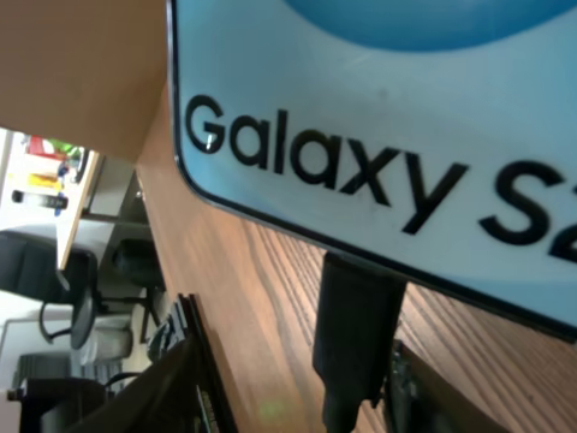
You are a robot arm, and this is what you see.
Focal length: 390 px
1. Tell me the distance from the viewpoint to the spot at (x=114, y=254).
93.1 inches
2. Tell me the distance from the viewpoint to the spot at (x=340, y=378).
2.5 inches
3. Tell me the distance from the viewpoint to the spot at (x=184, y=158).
2.5 inches
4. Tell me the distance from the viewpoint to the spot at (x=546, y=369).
6.4 inches
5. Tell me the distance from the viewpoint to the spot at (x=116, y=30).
24.1 inches
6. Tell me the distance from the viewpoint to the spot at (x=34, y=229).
91.8 inches
